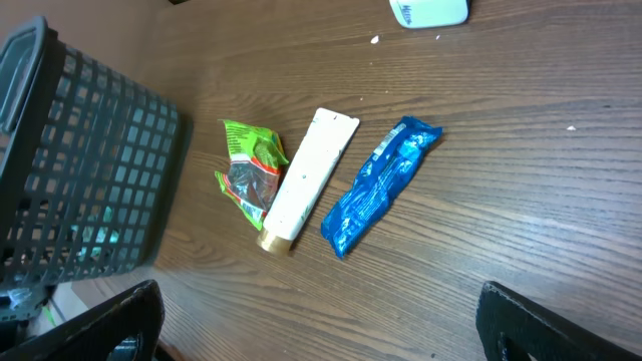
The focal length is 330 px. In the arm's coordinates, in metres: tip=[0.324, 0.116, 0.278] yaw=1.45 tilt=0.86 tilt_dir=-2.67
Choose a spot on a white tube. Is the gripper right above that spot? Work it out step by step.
White tube: at (333, 126)
Where the gripper would land: (474, 275)
Gap right in the image: about -0.159 m
Gap up in the image: about 0.196 m
Image right, in the arm's axes = (cos(yaw), sin(yaw)) = (cos(1.45), sin(1.45)) = (0.121, 0.993)
Image up, in the arm's axes = (-sin(yaw), cos(yaw)) = (-0.993, 0.121)
Move = gap right * image right + gap up * image up = -0.159 * (0.121, 0.993) + 0.196 * (-0.993, 0.121) = (-0.214, -0.134) m
Goal = tip + move = (0.324, 0.116) + (-0.214, -0.134) = (0.110, -0.018) m
Distance to move = sqrt((-0.214)^2 + (-0.134)^2) = 0.252 m
Lined up (within 0.02 m)? 0.252 >= 0.02, so no
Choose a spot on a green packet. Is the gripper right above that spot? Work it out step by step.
Green packet: at (248, 185)
Where the gripper would land: (474, 275)
Gap right in the image: about -0.297 m
Gap up in the image: about 0.126 m
Image right, in the arm's axes = (cos(yaw), sin(yaw)) = (cos(1.45), sin(1.45)) = (0.121, 0.993)
Image up, in the arm's axes = (-sin(yaw), cos(yaw)) = (-0.993, 0.121)
Move = gap right * image right + gap up * image up = -0.297 * (0.121, 0.993) + 0.126 * (-0.993, 0.121) = (-0.161, -0.280) m
Goal = tip + move = (0.324, 0.116) + (-0.161, -0.280) = (0.163, -0.164) m
Distance to move = sqrt((-0.161)^2 + (-0.280)^2) = 0.323 m
Lined up (within 0.02 m)? 0.323 >= 0.02, so no
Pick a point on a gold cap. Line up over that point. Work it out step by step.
Gold cap: at (273, 244)
Where the gripper would land: (474, 275)
Gap right in the image: about -0.241 m
Gap up in the image: about 0.036 m
Image right, in the arm's axes = (cos(yaw), sin(yaw)) = (cos(1.45), sin(1.45)) = (0.121, 0.993)
Image up, in the arm's axes = (-sin(yaw), cos(yaw)) = (-0.993, 0.121)
Move = gap right * image right + gap up * image up = -0.241 * (0.121, 0.993) + 0.036 * (-0.993, 0.121) = (-0.065, -0.235) m
Goal = tip + move = (0.324, 0.116) + (-0.065, -0.235) = (0.259, -0.119) m
Distance to move = sqrt((-0.065)^2 + (-0.235)^2) = 0.244 m
Already lined up (within 0.02 m)? 0.244 >= 0.02, so no
